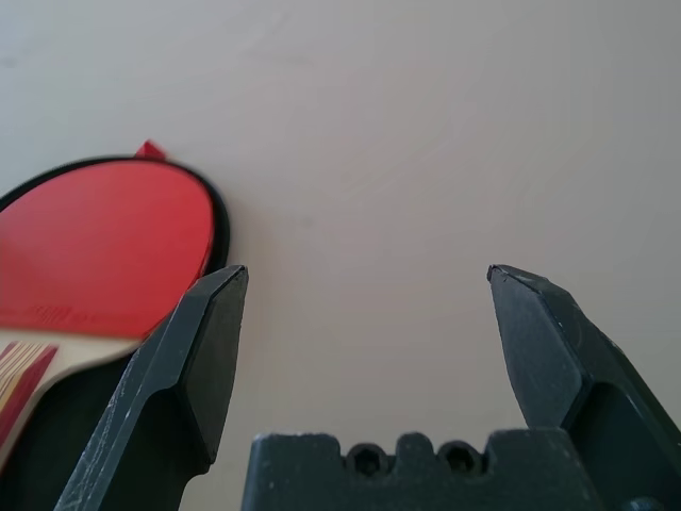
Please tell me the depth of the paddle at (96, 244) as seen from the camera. 10.9 inches
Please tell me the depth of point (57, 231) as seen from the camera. 11.2 inches
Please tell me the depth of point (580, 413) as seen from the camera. 3.1 inches
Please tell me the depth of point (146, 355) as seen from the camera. 3.3 inches
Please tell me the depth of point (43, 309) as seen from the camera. 9.7 inches
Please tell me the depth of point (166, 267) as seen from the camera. 10.3 inches
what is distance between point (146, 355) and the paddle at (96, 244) 9.0 inches
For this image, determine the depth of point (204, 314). 3.7 inches
